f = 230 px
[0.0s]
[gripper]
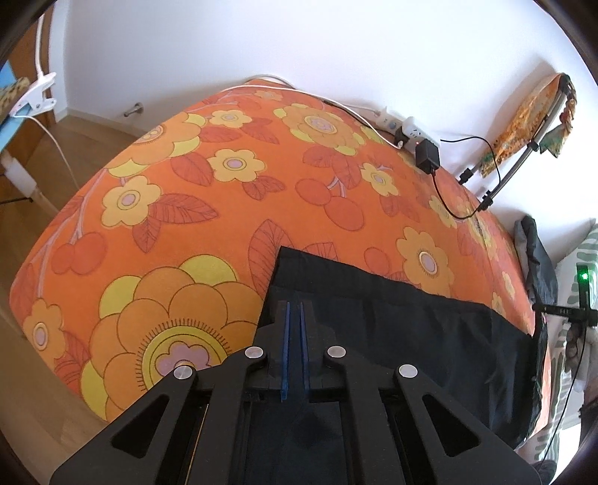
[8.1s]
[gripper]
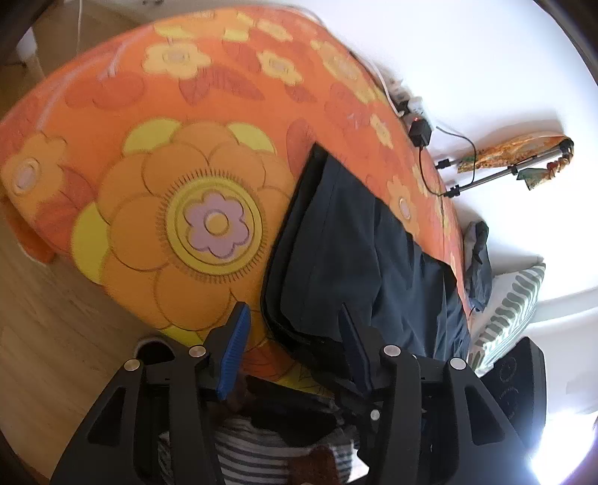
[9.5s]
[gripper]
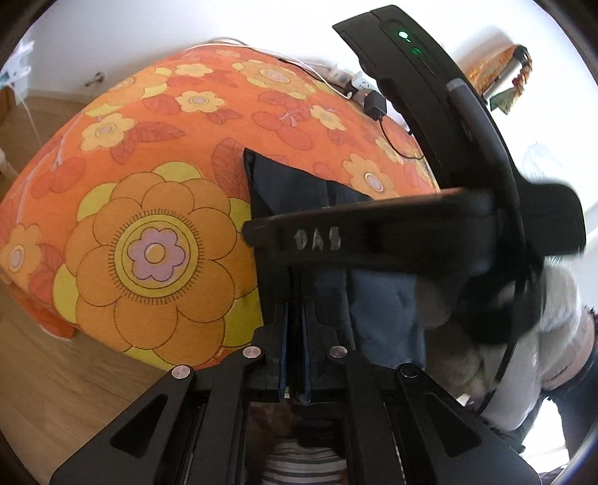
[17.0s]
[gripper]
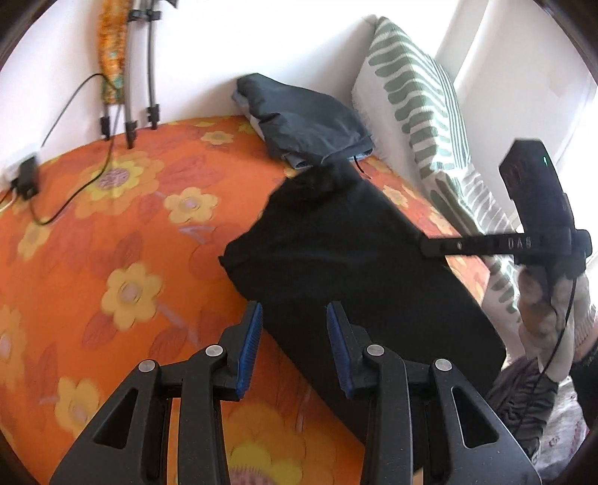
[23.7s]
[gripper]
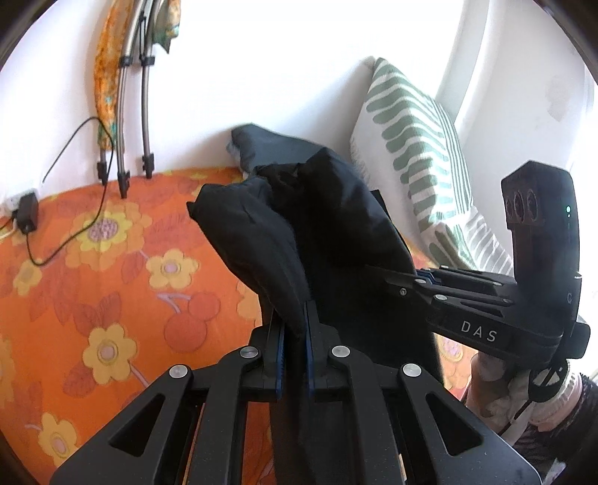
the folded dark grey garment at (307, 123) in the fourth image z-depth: 36.9 centimeters
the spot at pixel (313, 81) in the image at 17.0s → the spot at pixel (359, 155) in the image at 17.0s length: 26.9 centimeters
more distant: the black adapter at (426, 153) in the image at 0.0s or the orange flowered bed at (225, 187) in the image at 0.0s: The black adapter
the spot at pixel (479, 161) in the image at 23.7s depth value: 83.1 centimeters
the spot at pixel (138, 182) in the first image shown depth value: 18.1 centimeters
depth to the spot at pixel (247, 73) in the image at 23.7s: 35.8 centimeters
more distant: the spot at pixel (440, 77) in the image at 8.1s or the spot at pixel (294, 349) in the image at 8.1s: The spot at pixel (440, 77) in the image at 8.1s
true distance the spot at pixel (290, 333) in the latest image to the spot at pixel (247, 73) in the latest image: 47.0 centimeters
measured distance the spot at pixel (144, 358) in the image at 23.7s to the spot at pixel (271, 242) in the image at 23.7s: 17.0 centimeters
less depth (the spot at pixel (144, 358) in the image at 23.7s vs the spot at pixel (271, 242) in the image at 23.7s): The spot at pixel (271, 242) in the image at 23.7s
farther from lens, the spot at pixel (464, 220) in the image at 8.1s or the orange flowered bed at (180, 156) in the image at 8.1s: The spot at pixel (464, 220) in the image at 8.1s
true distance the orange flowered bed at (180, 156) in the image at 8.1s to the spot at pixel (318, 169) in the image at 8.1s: 10.9 centimeters
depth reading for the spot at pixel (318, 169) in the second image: 18.1 centimeters
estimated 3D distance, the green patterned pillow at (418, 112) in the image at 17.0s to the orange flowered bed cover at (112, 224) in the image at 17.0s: 61.7 centimeters
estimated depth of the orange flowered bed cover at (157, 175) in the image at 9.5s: 15.4 centimeters
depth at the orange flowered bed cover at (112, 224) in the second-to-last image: 19.6 centimeters
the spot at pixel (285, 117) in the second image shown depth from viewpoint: 18.1 centimeters
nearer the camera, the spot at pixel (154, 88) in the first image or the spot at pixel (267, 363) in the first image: The spot at pixel (267, 363) in the first image
